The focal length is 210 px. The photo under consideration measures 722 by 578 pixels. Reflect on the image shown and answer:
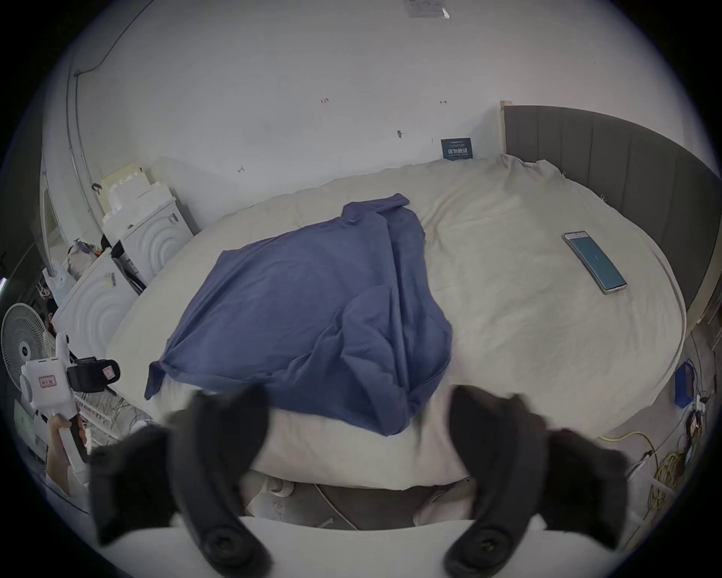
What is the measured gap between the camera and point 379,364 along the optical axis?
22.0 centimetres

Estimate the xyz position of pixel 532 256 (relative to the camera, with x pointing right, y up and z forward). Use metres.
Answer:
(0.305, 0.060, 0.299)

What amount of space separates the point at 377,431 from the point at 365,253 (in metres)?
0.308

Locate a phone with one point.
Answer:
(593, 262)

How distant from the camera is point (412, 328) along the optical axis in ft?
0.856

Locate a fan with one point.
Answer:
(24, 347)

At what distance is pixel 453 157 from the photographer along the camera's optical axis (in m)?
0.979

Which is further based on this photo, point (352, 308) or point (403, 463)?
point (352, 308)

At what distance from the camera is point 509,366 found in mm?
194

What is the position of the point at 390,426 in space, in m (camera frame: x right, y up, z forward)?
(0.026, -0.124, 0.168)

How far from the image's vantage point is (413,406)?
18.8cm

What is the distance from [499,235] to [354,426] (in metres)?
0.410

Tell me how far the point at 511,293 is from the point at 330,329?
0.265 m

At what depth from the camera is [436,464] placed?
150 millimetres

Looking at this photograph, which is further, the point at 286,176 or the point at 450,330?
the point at 286,176

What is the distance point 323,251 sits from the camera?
454mm

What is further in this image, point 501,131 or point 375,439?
point 501,131

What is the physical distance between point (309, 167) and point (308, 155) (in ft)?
0.240

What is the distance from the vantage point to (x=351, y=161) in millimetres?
1059
